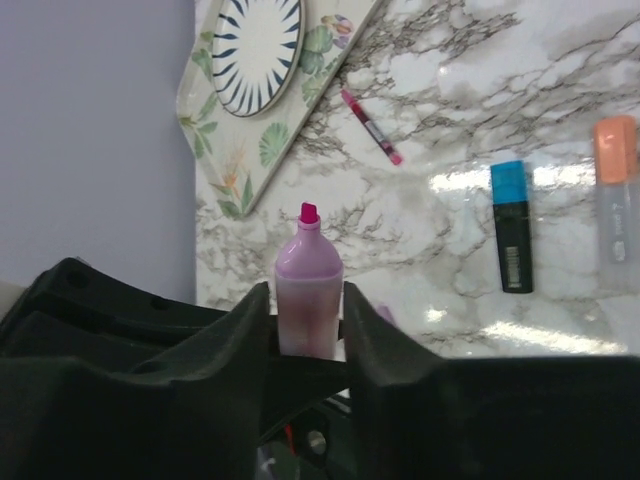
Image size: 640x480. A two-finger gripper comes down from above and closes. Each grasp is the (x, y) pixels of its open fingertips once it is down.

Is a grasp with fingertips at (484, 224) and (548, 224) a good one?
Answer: Yes

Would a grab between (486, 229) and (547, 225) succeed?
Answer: Yes

